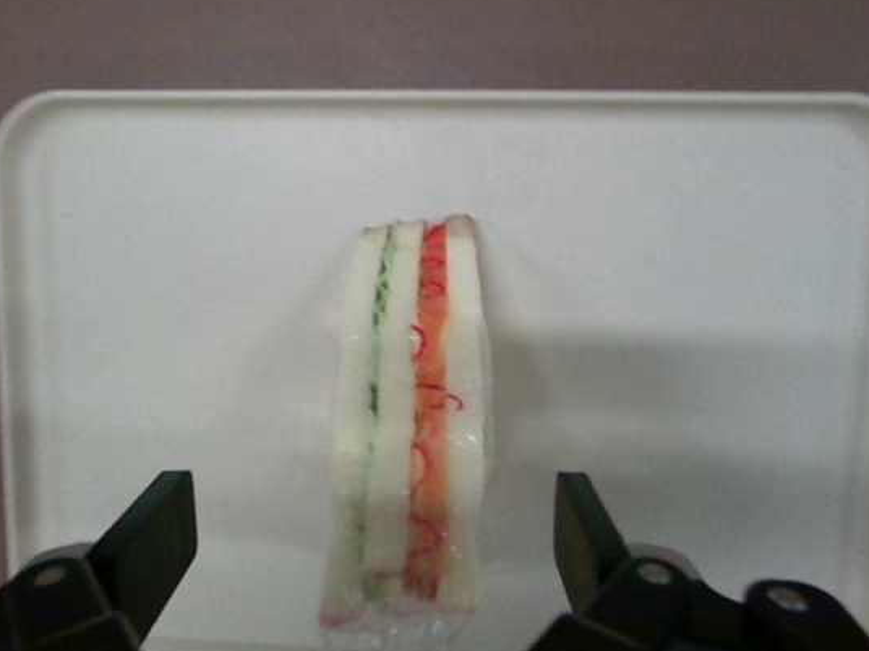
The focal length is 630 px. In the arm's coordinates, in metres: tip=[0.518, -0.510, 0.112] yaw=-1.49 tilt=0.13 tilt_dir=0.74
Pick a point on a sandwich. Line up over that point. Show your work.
Sandwich: at (410, 405)
Where the gripper would land: (389, 459)
Error right in the picture ≈ 0.005 m
Error up in the picture ≈ 0.014 m
Picture right, in the arm's axes = (cos(yaw), sin(yaw)) = (cos(-1.49), sin(-1.49)) = (0.081, -0.997)
Picture up, in the arm's axes = (-sin(yaw), cos(yaw)) = (0.997, 0.081)
Move = error right × picture right + error up × picture up = 0.005 × (0.081, -0.997) + 0.014 × (0.997, 0.081) = (0.014, -0.004) m
Goal = tip + move = (0.518, -0.510) + (0.014, -0.004) = (0.532, -0.514) m
Distance to move = √(0.014² + (-0.004)²) = 0.015 m
Lined up before the move (within 0.02 m)? 0.015 < 0.02, so yes
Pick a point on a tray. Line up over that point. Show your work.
Tray: at (684, 274)
Where the gripper would land: (389, 459)
Error right in the picture ≈ 0.110 m
Error up in the picture ≈ 0.047 m
Picture right, in the arm's axes = (cos(yaw), sin(yaw)) = (cos(-1.49), sin(-1.49)) = (0.081, -0.997)
Picture up, in the arm's axes = (-sin(yaw), cos(yaw)) = (0.997, 0.081)
Move = error right × picture right + error up × picture up = 0.110 × (0.081, -0.997) + 0.047 × (0.997, 0.081) = (0.056, -0.106) m
Goal = tip + move = (0.518, -0.510) + (0.056, -0.106) = (0.574, -0.616) m
Distance to move = √(0.056² + (-0.106)²) = 0.120 m
Lined up before the move (within 0.02 m)? 0.120 ≥ 0.02, so no
